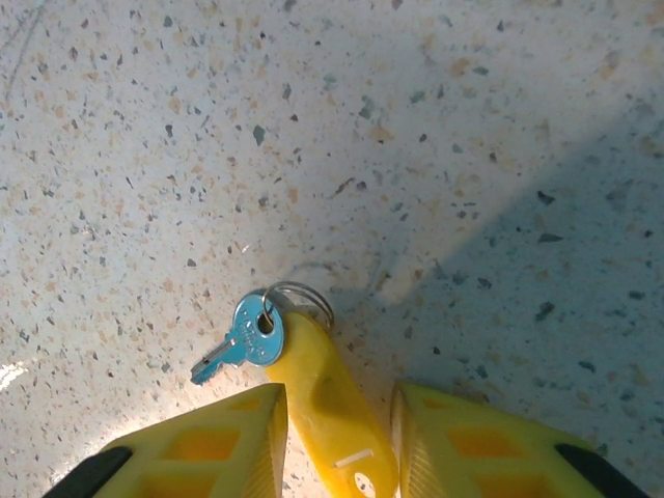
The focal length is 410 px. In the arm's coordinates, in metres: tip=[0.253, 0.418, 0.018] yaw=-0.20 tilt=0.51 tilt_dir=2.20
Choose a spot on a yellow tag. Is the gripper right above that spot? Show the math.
Yellow tag: at (311, 363)
Going straight down, the gripper lands at: (339, 404)
Error right in the picture ≈ -0.006 m
Error up in the picture ≈ 0.010 m
Picture right, in the arm's axes = (cos(yaw), sin(yaw)) = (cos(-0.20), sin(-0.20)) = (0.980, -0.199)
Picture up, in the arm's axes = (-sin(yaw), cos(yaw)) = (0.199, 0.980)
Move = error right × picture right + error up × picture up = -0.006 × (0.980, -0.199) + 0.010 × (0.199, 0.980) = (-0.004, 0.011) m
New position = tip + move = (0.253, 0.418) + (-0.004, 0.011) = (0.249, 0.429) m
Length of the move = √((-0.004)² + 0.011²) = 0.012 m
Lined up (within 0.02 m)? 0.012 < 0.02, so yes
